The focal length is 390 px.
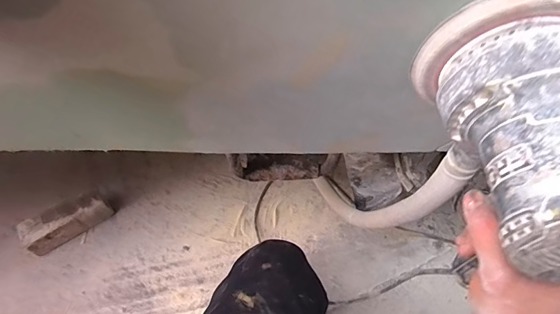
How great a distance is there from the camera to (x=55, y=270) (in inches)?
39.99

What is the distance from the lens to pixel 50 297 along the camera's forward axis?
0.985 metres

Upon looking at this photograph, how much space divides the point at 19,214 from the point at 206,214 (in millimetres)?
602

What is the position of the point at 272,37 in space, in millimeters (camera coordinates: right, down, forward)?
(-6, -93, 300)

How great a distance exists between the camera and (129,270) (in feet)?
3.305

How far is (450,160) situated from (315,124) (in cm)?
14.8

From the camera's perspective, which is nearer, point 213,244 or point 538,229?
point 538,229

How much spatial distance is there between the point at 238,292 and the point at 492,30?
1.834 ft

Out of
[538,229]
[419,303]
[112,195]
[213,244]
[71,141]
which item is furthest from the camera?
[112,195]

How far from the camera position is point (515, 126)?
0.857ft

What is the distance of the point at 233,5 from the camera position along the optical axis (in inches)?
10.71

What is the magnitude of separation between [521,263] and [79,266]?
41.82 inches

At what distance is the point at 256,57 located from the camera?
12.69 inches

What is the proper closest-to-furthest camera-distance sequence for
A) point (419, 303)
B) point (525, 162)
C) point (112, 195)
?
point (525, 162) → point (419, 303) → point (112, 195)

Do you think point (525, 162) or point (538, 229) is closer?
point (538, 229)

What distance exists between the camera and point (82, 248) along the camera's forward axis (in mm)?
1047

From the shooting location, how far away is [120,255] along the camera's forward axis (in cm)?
103.2

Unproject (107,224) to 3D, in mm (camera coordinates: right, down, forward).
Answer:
(-479, 188, 1079)

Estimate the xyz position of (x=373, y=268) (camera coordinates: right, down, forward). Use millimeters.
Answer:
(232, 279, 967)

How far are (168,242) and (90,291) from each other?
219mm

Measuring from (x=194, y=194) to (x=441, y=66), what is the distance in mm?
913

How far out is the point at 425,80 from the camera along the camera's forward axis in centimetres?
32.8

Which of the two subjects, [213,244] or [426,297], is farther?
[213,244]
